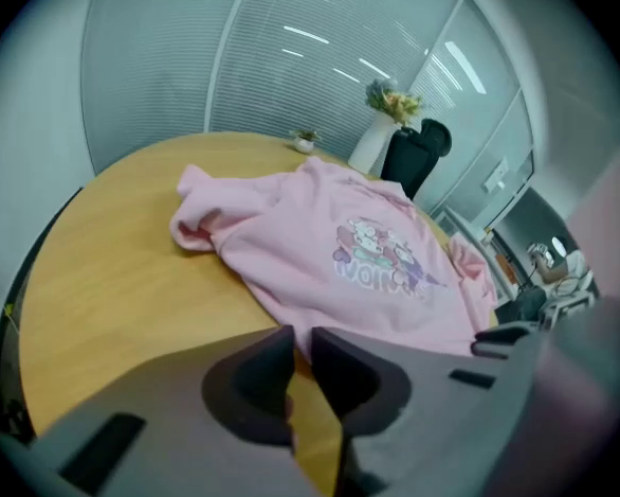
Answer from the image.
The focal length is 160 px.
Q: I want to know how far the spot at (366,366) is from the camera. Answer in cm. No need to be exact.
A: It's roughly 6 centimetres from the lens.
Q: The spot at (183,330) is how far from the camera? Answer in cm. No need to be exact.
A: Estimated at 8 centimetres.
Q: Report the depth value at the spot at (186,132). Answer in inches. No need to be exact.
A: About 26 inches.
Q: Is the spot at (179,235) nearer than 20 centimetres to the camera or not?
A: yes
